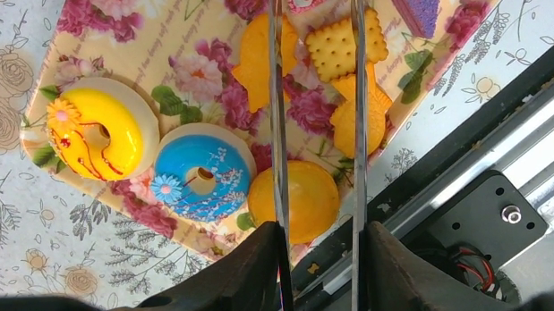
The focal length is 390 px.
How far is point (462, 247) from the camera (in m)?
0.299
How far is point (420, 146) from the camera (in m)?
0.277
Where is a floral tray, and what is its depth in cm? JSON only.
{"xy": [137, 36], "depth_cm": 24.7}
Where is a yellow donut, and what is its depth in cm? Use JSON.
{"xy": [103, 120], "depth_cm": 24.0}
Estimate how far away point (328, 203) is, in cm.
26.2
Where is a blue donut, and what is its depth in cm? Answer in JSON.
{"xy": [195, 151], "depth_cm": 24.3}
